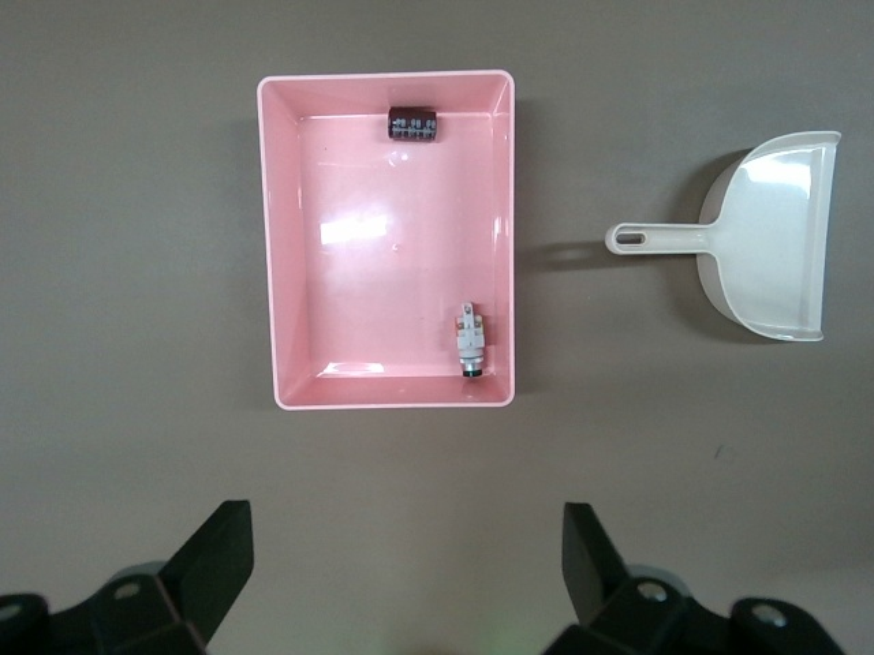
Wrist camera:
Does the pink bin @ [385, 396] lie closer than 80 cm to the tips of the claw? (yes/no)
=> yes
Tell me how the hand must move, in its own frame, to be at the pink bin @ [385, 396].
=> 4.8 cm to the left, then 3.8 cm down, then 38.8 cm forward
